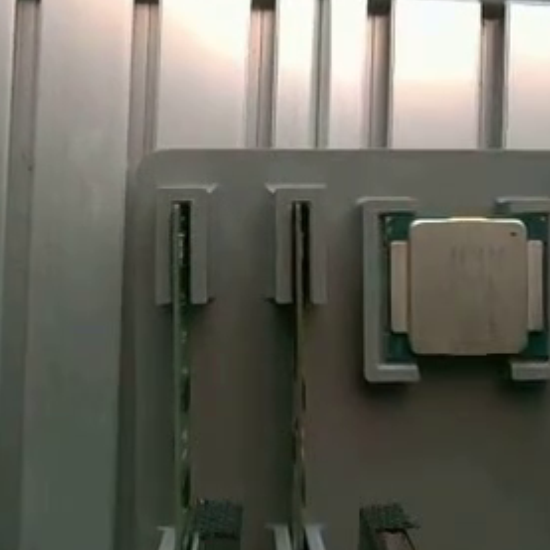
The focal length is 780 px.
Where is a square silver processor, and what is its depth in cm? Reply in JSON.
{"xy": [469, 261], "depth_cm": 24.6}
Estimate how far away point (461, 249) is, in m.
0.246
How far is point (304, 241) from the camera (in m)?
0.237
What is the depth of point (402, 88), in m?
0.269
